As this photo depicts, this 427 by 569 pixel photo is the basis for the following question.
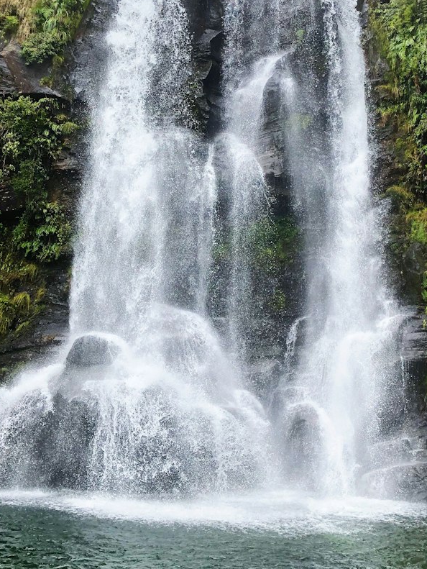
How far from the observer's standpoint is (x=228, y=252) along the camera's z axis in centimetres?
1704

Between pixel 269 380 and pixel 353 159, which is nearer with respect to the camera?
pixel 269 380

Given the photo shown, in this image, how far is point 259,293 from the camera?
1638cm

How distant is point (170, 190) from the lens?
17916 millimetres

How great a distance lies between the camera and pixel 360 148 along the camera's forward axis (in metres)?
17.7

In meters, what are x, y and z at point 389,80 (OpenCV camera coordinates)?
(5.63, -6.47, 17.63)

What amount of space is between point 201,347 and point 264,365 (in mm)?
1673

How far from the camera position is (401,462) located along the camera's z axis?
40.2 ft

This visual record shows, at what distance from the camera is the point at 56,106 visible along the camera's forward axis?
17813mm

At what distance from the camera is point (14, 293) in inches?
637

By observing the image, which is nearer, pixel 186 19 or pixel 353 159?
pixel 353 159

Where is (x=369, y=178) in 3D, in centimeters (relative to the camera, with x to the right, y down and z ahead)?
(472, -323, 1710)

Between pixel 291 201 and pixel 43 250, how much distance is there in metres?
7.38

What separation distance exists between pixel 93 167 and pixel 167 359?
691 cm

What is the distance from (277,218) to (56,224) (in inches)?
256

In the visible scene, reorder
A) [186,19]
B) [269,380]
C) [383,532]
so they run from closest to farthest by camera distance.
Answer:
1. [383,532]
2. [269,380]
3. [186,19]

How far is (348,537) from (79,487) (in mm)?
5836

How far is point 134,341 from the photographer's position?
15405mm

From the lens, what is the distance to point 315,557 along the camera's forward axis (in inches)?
314

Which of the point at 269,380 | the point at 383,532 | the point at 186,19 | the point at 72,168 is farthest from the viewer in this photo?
the point at 186,19

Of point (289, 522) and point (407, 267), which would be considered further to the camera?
point (407, 267)

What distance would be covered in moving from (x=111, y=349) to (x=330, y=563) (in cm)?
820

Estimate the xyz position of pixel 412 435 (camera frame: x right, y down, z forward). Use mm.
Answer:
(4190, 3137, 12475)
